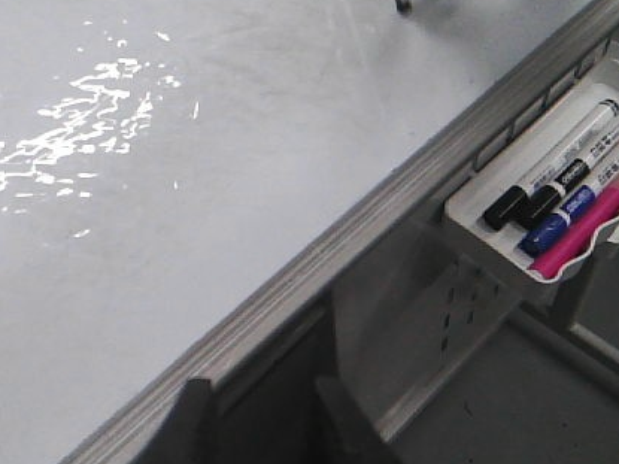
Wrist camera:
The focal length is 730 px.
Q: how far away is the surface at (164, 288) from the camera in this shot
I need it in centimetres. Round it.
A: 28
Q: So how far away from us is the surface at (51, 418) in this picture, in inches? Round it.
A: 10
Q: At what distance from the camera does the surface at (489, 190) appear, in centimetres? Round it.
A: 52
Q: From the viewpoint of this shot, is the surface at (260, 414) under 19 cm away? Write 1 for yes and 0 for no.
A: 0
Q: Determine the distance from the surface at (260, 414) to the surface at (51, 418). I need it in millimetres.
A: 211
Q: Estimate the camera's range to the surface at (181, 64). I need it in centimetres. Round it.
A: 28
